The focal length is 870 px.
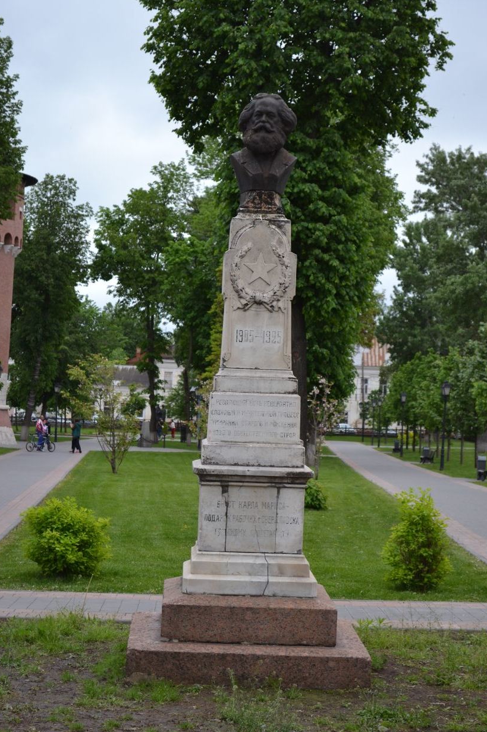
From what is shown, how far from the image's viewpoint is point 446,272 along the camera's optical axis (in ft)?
149

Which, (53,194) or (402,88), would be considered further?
(53,194)

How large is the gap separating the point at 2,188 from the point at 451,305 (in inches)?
944

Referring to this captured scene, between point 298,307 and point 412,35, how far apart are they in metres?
7.65

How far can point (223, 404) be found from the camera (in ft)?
25.0

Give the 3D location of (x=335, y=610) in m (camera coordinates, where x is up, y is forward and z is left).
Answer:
(-1.92, 6.83, -0.72)

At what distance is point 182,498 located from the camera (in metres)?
20.8

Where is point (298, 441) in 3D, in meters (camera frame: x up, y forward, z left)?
(-0.66, 7.58, -0.48)

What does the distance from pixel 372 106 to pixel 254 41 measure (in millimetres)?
3824

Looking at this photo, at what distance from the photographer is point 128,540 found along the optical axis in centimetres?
1408

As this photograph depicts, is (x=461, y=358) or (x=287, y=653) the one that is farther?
(x=461, y=358)

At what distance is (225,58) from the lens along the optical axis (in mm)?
22614

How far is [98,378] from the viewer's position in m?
30.3

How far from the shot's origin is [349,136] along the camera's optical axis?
23.6m

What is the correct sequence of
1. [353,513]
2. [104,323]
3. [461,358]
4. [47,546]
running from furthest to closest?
1. [104,323]
2. [461,358]
3. [353,513]
4. [47,546]

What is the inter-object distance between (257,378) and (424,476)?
25.8 metres

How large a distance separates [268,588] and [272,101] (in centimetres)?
434

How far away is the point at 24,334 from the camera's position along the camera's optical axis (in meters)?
51.7

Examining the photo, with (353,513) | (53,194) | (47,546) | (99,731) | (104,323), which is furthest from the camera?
(104,323)

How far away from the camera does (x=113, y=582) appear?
10731 millimetres

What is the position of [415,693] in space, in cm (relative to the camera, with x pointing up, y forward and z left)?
(-242, 643, -127)

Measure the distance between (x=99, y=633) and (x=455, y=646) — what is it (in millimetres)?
3170

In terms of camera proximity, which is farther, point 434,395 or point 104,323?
point 104,323
